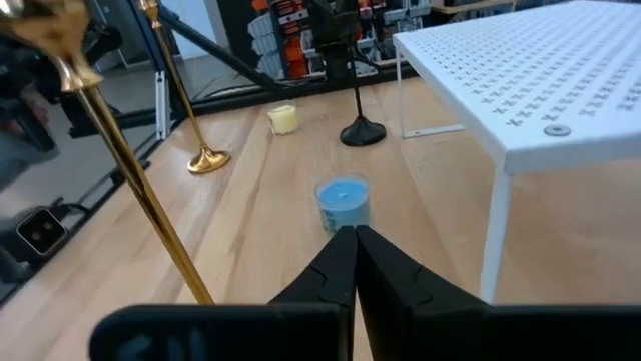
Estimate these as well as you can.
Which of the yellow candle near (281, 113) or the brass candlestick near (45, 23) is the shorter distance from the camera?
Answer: The brass candlestick sits closer.
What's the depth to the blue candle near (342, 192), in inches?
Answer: About 12.3 in from the camera.
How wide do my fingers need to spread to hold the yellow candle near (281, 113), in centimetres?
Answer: Something like 4.2 cm.
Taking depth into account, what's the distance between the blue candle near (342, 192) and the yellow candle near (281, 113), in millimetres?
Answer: About 274 mm apart.
